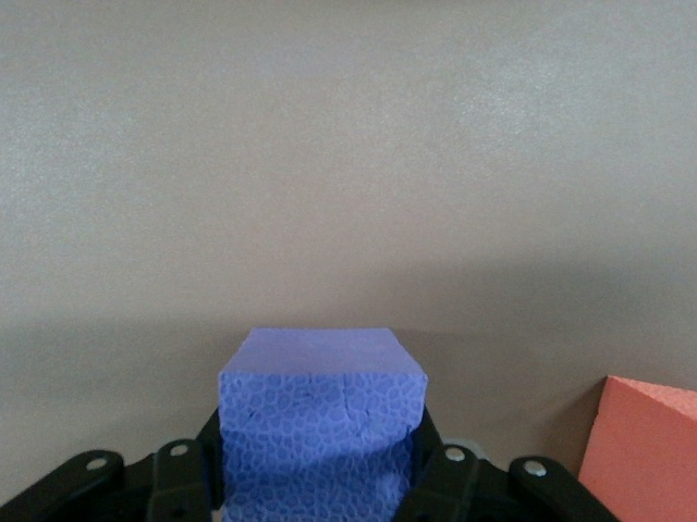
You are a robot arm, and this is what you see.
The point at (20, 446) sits 0.17 meters from the camera.
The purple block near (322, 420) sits 0.12 meters from the camera.
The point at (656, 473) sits 0.16 meters from the camera.
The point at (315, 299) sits 0.18 meters from the camera.
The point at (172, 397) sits 0.17 meters from the camera.
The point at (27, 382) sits 0.17 meters from the camera.
